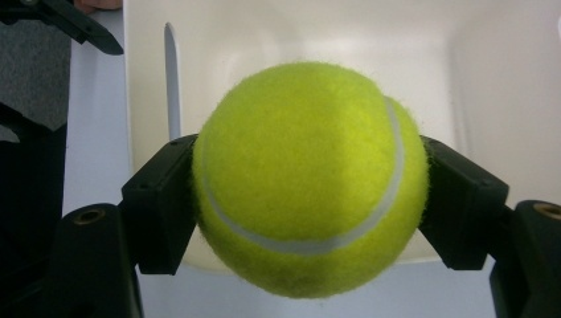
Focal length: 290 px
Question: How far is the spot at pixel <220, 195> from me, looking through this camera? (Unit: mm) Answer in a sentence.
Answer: The camera depth at the spot at pixel <220, 195> is 73 mm.

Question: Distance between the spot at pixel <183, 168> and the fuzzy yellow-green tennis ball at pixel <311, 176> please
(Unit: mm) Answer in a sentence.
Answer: Measured point to point, the spot at pixel <183, 168> and the fuzzy yellow-green tennis ball at pixel <311, 176> are 39 mm apart.

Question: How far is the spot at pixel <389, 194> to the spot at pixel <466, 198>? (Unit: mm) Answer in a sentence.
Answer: A string stretched from the spot at pixel <389, 194> to the spot at pixel <466, 198> would measure 20 mm.

